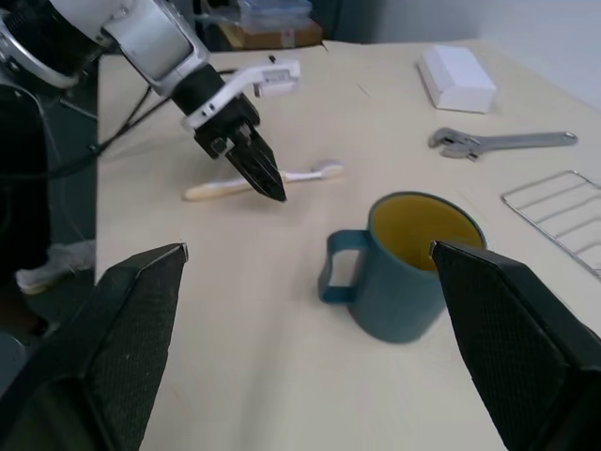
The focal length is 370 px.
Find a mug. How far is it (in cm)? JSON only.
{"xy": [395, 300], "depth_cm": 25.6}
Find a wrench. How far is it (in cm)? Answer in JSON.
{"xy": [460, 145], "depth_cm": 49.1}
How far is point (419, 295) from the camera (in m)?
0.25
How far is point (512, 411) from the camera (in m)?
0.07
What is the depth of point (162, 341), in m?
0.08
